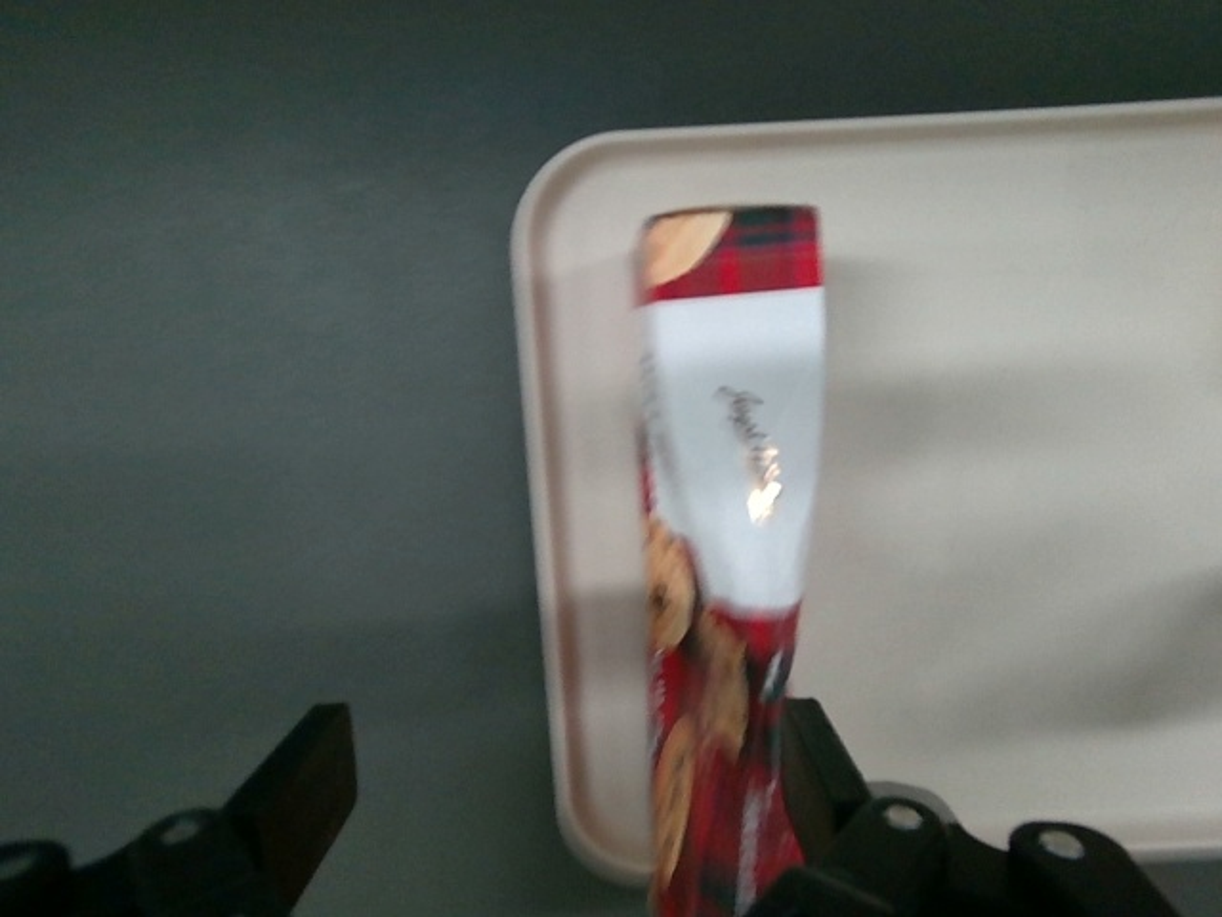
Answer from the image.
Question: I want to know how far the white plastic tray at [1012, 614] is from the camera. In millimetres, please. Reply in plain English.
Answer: Its depth is about 275 millimetres.

